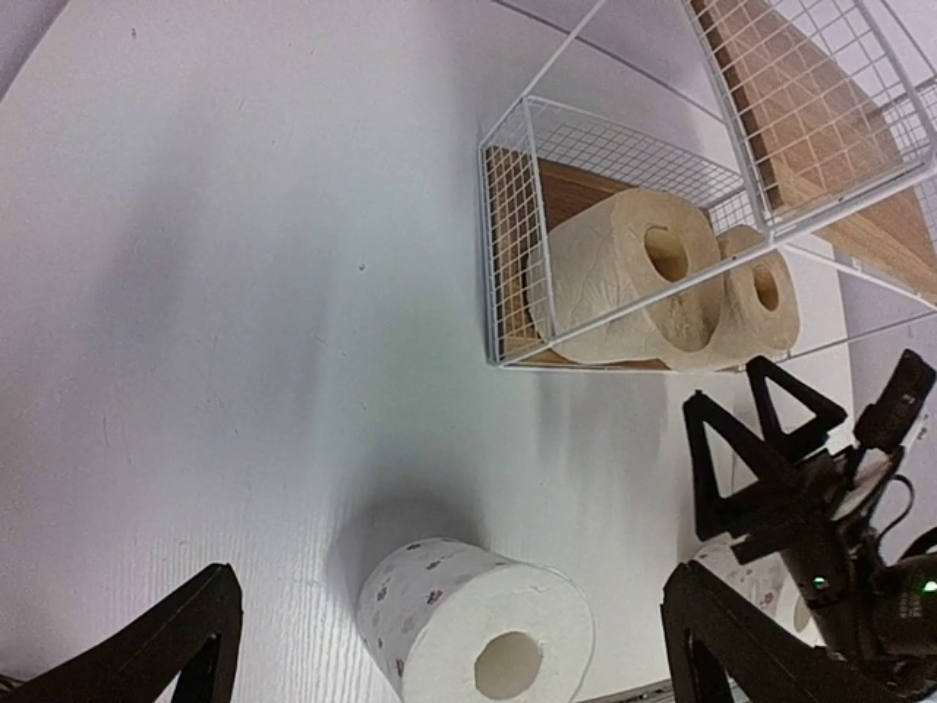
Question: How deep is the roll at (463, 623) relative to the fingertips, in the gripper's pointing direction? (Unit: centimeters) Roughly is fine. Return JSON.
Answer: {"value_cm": 7}

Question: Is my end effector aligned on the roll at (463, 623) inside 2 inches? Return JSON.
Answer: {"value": false}

